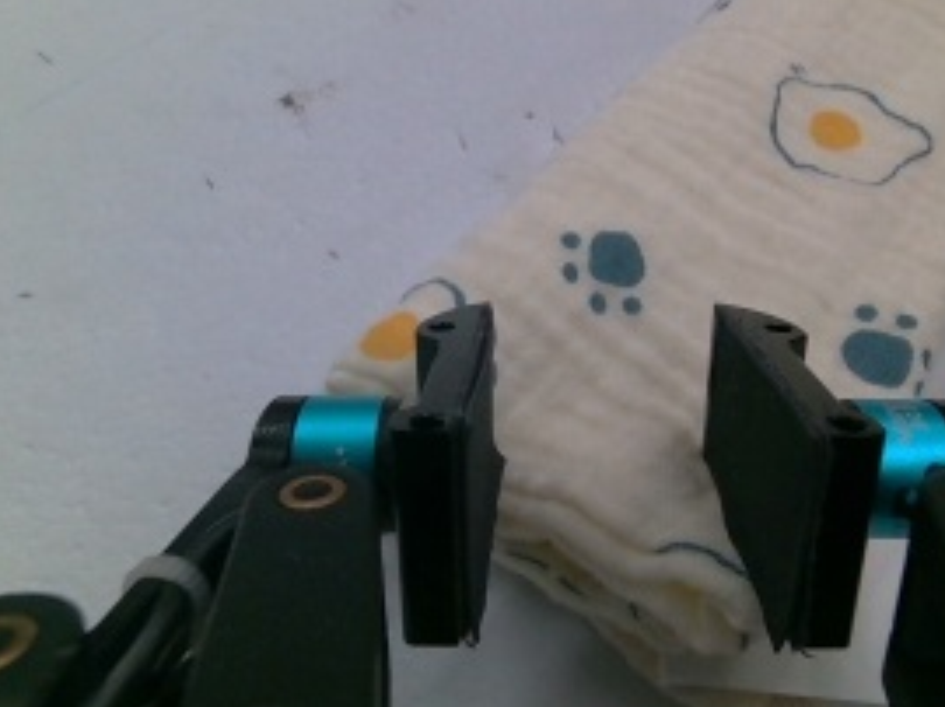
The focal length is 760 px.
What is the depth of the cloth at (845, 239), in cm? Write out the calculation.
Real size ≈ 7.5 cm
Edge pixels: (665, 59), (944, 339)
Size in pixels = √((944 − 665)² + (339 − 59)²) = 395 px
Depth = focal length × real size ÷ size in pixels = 760 × 7.5 ÷ 395 = 14.4 cm
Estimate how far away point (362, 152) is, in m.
0.16
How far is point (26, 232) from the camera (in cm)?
14.4
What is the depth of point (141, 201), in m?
0.15
